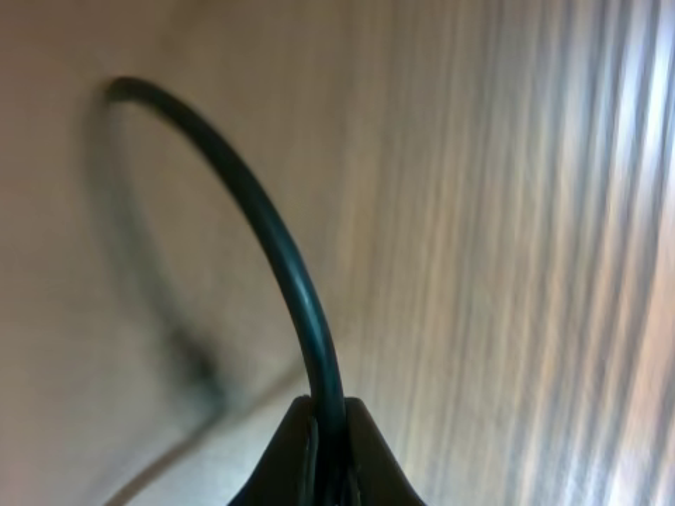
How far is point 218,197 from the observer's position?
186mm

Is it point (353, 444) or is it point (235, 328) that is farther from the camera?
point (235, 328)

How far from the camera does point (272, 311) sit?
0.189 m

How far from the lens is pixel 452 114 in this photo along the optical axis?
174mm

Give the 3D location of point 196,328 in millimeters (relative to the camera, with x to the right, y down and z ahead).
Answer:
(-60, 32, 193)

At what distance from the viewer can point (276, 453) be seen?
0.221 ft

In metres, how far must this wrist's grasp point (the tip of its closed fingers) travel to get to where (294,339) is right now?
0.095

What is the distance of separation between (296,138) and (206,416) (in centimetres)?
12.4

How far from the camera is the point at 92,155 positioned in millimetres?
190

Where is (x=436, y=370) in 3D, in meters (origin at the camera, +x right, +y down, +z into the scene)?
(0.040, 0.047, 0.184)

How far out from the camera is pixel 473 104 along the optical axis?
17.3 cm

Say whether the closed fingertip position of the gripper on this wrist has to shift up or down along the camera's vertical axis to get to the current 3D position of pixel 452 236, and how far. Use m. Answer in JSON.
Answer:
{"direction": "up", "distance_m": 0.041}

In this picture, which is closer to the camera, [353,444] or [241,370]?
[353,444]

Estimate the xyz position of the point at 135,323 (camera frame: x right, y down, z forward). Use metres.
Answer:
(-0.087, 0.031, 0.195)

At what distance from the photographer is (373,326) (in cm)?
18.5

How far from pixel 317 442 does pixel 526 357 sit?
131mm

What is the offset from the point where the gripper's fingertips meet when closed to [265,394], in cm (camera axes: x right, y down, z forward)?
(-2.9, 2.5, 9.7)

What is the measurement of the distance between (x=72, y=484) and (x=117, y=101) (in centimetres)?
17.3

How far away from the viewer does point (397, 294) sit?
0.183 m

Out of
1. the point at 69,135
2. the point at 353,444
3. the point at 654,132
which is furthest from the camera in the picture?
the point at 69,135

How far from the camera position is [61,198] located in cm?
19.3

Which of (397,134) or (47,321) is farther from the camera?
(47,321)

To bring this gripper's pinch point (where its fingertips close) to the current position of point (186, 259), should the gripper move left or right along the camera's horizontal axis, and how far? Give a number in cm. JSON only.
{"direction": "left", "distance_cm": 6.2}

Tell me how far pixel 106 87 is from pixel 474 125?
15.0 cm

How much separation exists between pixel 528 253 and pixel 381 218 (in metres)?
0.058

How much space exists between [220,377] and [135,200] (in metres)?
0.083

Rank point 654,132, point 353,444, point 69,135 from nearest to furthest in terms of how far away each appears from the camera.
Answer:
point 353,444, point 654,132, point 69,135
